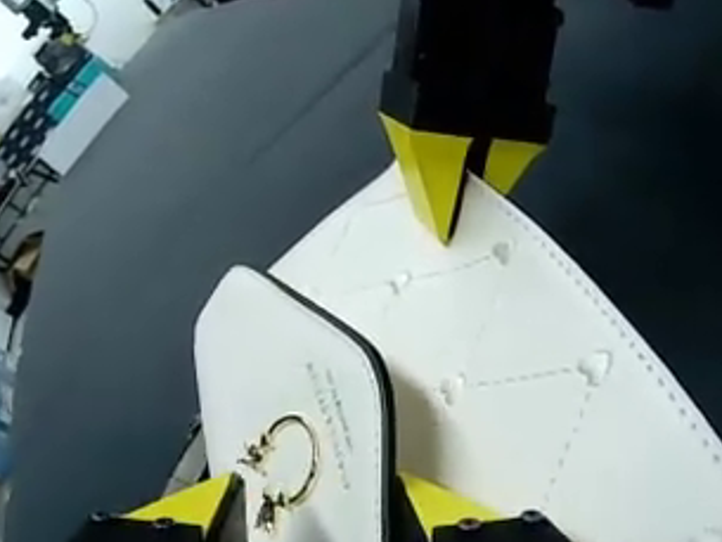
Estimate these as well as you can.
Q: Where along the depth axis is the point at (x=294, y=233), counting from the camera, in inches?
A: 12.4 in, roughly.
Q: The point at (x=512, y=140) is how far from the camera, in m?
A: It's roughly 0.153 m from the lens.
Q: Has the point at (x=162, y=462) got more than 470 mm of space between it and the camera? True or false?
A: False.
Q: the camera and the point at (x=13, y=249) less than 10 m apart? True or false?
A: True.
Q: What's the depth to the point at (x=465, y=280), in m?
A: It's about 0.150 m away.
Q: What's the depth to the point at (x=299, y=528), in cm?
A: Depth: 12.7 cm.
